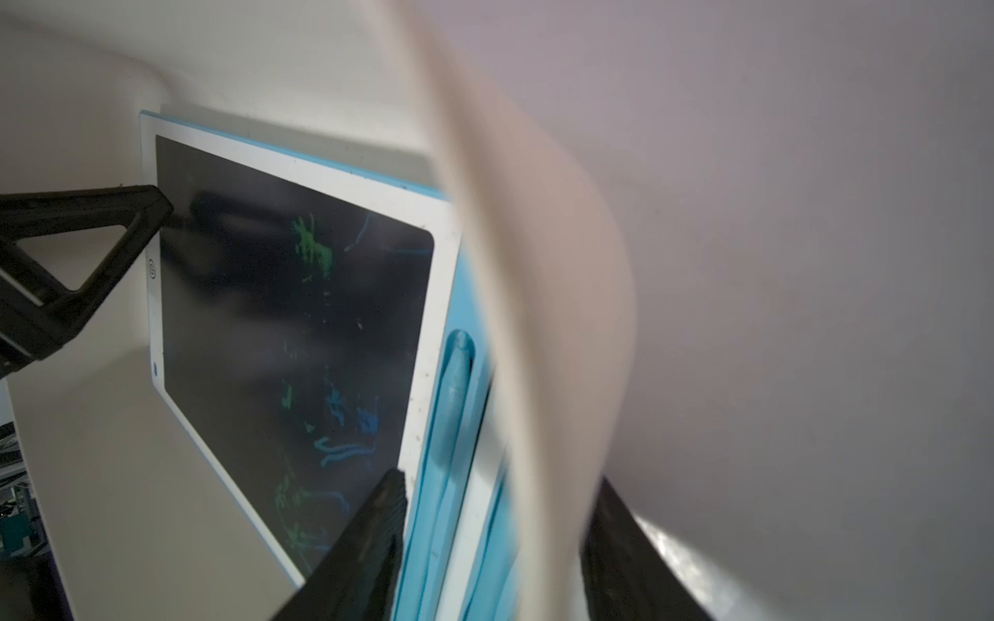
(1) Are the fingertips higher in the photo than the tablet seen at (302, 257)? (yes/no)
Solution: No.
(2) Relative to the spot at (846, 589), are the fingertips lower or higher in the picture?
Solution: Higher.
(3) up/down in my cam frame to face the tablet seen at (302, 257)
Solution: up
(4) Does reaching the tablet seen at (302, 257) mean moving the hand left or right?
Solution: left
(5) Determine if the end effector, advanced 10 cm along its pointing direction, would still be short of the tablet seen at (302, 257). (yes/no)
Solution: No.
